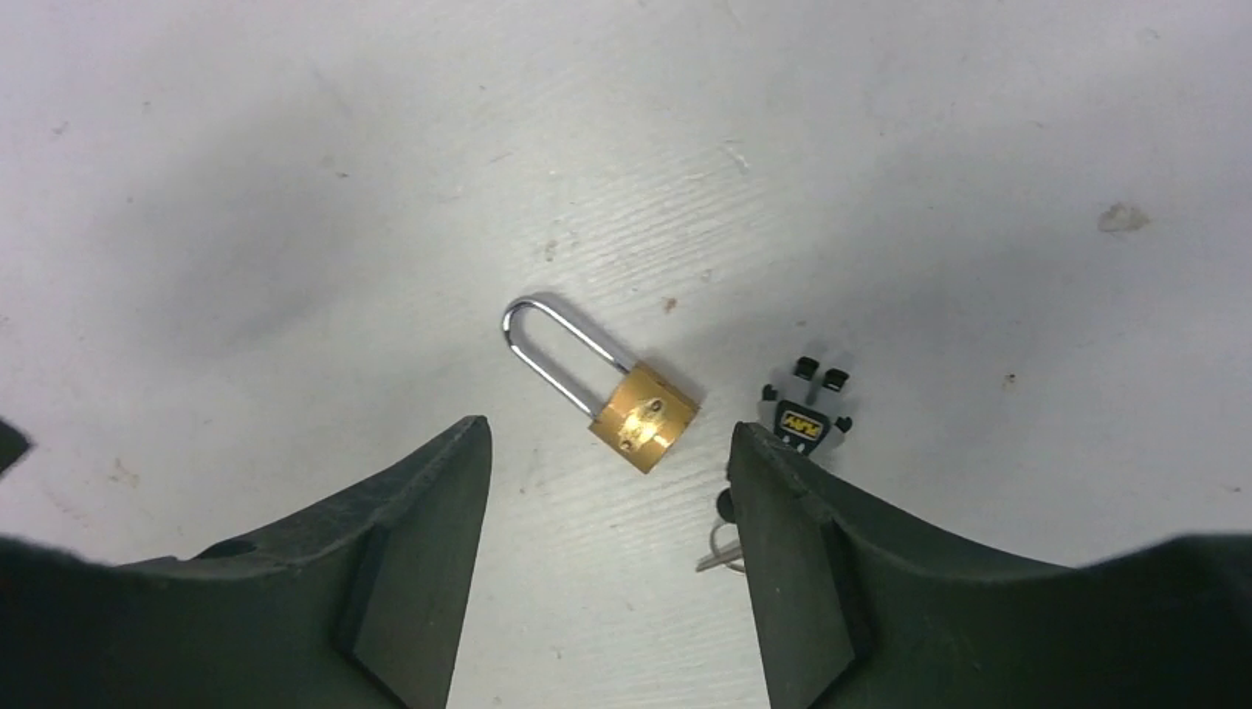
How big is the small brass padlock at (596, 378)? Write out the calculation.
Actual span ≈ 7.6 cm
Opposite edges: (508, 306), (674, 442)
Span in the image = √((674 − 508)² + (442 − 306)²) = 215 px
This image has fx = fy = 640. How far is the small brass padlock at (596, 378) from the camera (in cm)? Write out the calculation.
Depth = focal length × actual span / span in the image = 640 × 7.6 / 215 = 22.6 cm
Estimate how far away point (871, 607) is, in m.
0.067
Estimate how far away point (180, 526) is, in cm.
29.2
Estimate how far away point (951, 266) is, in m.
0.192
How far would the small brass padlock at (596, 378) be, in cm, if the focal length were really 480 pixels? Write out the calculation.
Depth = focal length × actual span / span in the image = 480 × 7.6 / 215 = 17.0 cm
